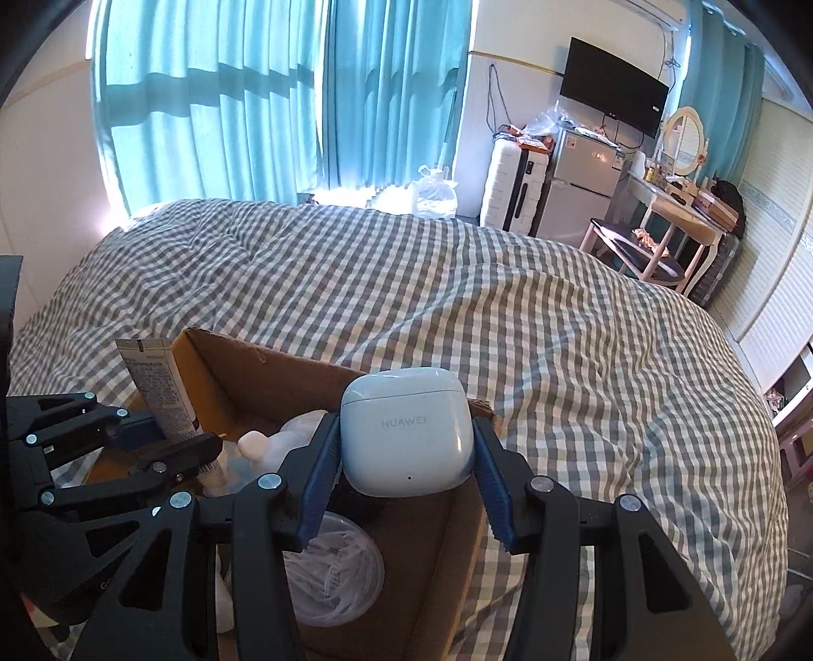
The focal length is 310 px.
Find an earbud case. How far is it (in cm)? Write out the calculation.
Position in the image: (407, 432)
Opposite edges: (341, 438), (472, 427)
Apparent size = √((472 − 341)² + (438 − 427)²) = 131 px
True size ≈ 4.6 cm
Distance = focal length × true size ÷ apparent size = 310 × 4.6 ÷ 131 = 10.9 cm
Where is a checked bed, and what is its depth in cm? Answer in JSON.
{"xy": [508, 305], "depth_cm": 34.5}
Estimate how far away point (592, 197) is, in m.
1.409
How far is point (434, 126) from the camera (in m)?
1.703
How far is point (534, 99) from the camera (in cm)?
134.9
